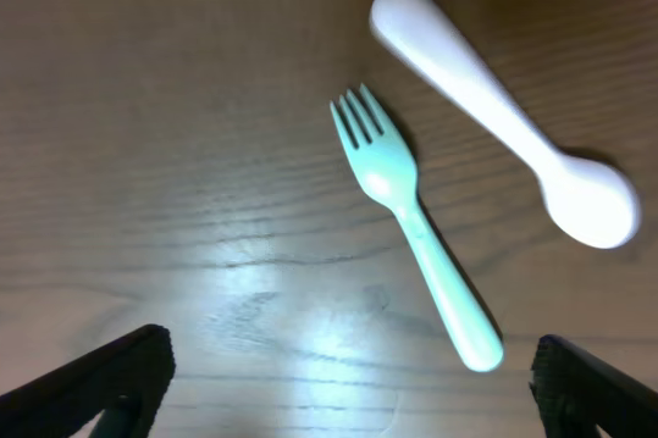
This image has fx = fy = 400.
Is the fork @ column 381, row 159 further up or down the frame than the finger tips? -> up
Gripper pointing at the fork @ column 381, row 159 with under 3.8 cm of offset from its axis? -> yes
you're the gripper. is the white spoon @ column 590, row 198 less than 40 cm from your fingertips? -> yes
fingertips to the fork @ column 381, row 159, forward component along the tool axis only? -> 9.5 cm
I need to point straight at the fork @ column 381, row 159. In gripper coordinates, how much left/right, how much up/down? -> right: 1.3 cm and up: 2.2 cm
